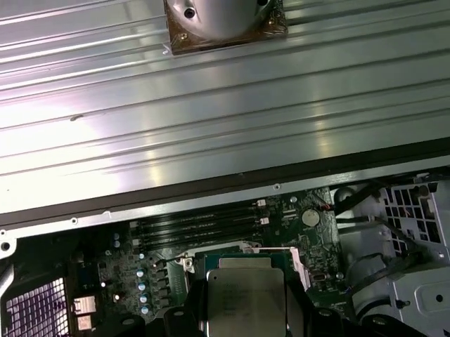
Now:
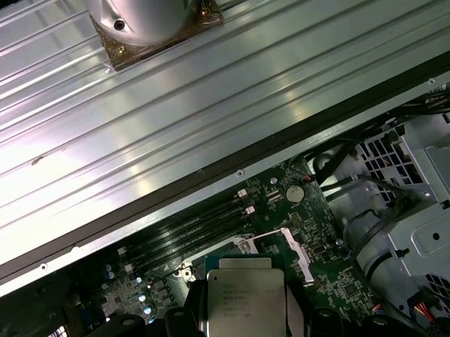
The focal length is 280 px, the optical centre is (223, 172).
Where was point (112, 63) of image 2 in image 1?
[171, 46]
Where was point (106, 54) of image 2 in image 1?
[168, 36]
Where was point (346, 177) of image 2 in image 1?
[363, 216]
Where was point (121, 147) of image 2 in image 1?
[157, 127]
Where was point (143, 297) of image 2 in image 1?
[141, 273]
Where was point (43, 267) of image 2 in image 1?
[73, 221]
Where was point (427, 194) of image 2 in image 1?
[441, 255]
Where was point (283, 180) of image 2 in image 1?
[303, 201]
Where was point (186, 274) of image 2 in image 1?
[187, 263]
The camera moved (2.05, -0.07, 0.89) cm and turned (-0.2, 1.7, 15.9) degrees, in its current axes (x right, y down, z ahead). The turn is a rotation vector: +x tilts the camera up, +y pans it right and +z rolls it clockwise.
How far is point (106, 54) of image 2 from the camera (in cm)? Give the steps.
In image 1: (168, 36)
Lens distortion: small
Corrected for the turn = (168, 36) rotated by (0.2, -1.7, -15.9) degrees = (124, 55)
Parallax in x = 124 - 106 = 18 px
Pixels from centre = 124 - 223 = -99 px
Depth = (focal length * move right - pixels from centre * move ahead) / parallax = (280 * 2.05 - (-99) * 0.89) / 18 = (574 - (-88.11)) / 18 = 662.11 / 18 = 36.8 cm
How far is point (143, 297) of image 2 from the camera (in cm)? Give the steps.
In image 1: (141, 273)
Lens distortion: small
Corrected for the turn = (141, 273) rotated by (0.2, -1.7, -15.9) degrees = (163, 293)
Parallax in x = 163 - 143 = 20 px
Pixels from centre = 163 - 223 = -60 px
Depth = (focal length * move right - pixels from centre * move ahead) / parallax = (280 * 2.05 - (-60) * 0.89) / 20 = (574 - (-53.4)) / 20 = 627.4 / 20 = 31.4 cm
